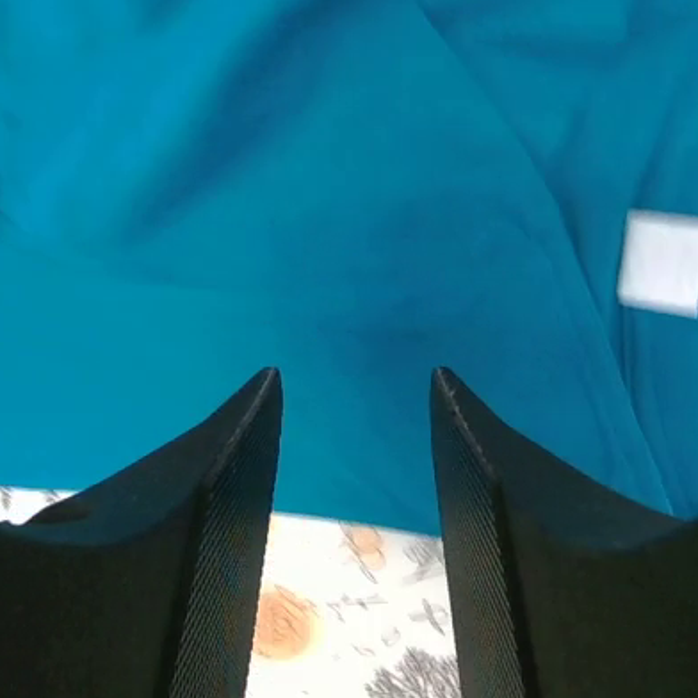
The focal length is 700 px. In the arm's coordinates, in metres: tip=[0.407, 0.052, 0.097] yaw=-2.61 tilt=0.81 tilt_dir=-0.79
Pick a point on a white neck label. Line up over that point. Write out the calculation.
White neck label: at (666, 253)
Where the gripper would land: (420, 328)
Error right in the image ≈ 0.074 m
Error up in the image ≈ 0.025 m
Image right, in the arm's axes = (cos(yaw), sin(yaw)) = (cos(-2.61), sin(-2.61)) = (-0.862, -0.507)
Image up, in the arm's axes = (-sin(yaw), cos(yaw)) = (0.507, -0.862)
Move = error right × image right + error up × image up = 0.074 × (-0.862, -0.507) + 0.025 × (0.507, -0.862) = (-0.051, -0.059) m
New position = tip + move = (0.407, 0.052) + (-0.051, -0.059) = (0.356, -0.007) m
Distance to move = √((-0.051)² + (-0.059)²) = 0.078 m
Lined up already (within 0.02 m)? 0.078 ≥ 0.02, so no
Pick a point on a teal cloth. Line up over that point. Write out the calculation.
Teal cloth: at (333, 125)
Where the gripper would land: (420, 328)
Error right in the image ≈ -0.028 m
Error up in the image ≈ 0.065 m
Image right, in the arm's axes = (cos(yaw), sin(yaw)) = (cos(-2.61), sin(-2.61)) = (-0.862, -0.507)
Image up, in the arm's axes = (-sin(yaw), cos(yaw)) = (0.507, -0.862)
Move = error right × image right + error up × image up = -0.028 × (-0.862, -0.507) + 0.065 × (0.507, -0.862) = (0.057, -0.042) m
New position = tip + move = (0.407, 0.052) + (0.057, -0.042) = (0.464, 0.010) m
Distance to move = √(0.057² + (-0.042)²) = 0.071 m
Lined up already (within 0.02 m)? 0.071 ≥ 0.02, so no
